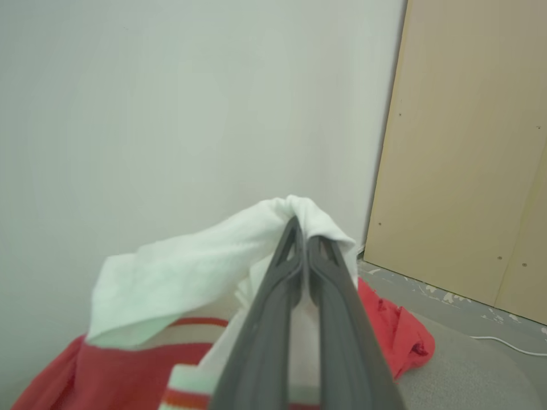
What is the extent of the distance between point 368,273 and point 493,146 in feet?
2.33

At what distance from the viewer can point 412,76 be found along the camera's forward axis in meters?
1.09

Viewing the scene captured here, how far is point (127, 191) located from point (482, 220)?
117.6cm

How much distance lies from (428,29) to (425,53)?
0.09 meters

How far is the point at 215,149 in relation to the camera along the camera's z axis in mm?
611

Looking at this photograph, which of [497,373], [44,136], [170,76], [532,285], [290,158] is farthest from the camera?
[532,285]

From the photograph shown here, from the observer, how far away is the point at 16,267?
1.329 ft

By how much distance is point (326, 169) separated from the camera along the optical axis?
0.95m

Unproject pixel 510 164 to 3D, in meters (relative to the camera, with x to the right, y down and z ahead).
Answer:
(0.856, -0.151, 0.901)

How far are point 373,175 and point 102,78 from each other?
3.682 feet

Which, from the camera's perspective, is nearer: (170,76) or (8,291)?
(8,291)

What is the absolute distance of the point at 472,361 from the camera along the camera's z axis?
348 millimetres

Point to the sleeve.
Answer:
[182, 279]

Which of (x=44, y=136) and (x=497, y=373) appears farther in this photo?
(x=44, y=136)

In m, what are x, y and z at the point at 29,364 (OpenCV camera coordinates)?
(-0.376, 0.246, 0.428)

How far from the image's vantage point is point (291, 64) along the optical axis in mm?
718

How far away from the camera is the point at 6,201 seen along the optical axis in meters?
0.39

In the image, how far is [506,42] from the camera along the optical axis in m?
0.88
